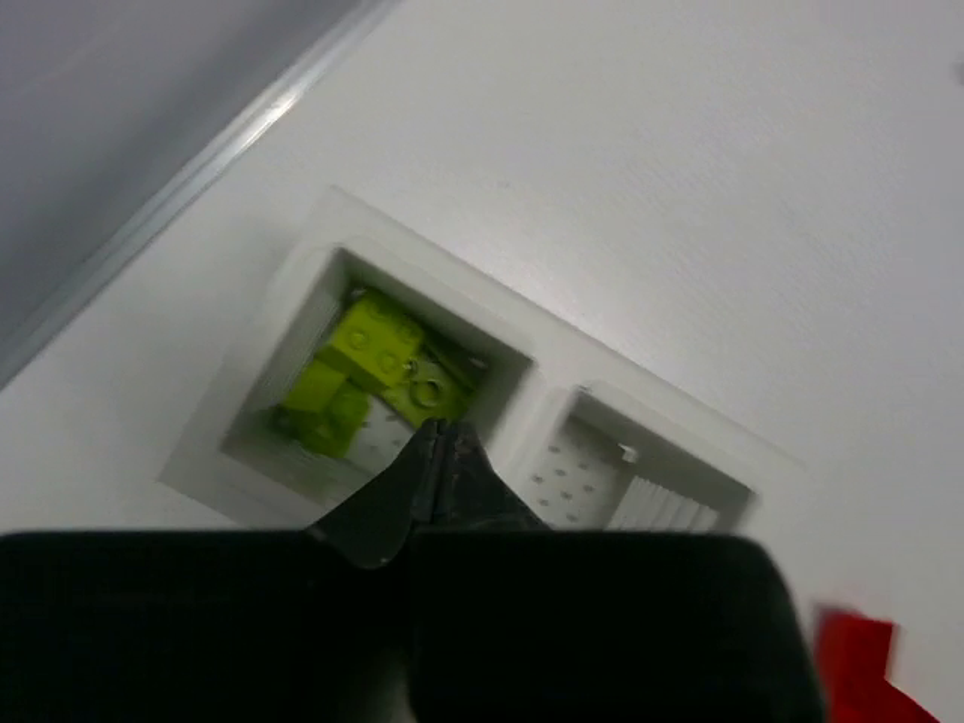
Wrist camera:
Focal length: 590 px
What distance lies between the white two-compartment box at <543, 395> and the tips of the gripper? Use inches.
Around 2.0 in.
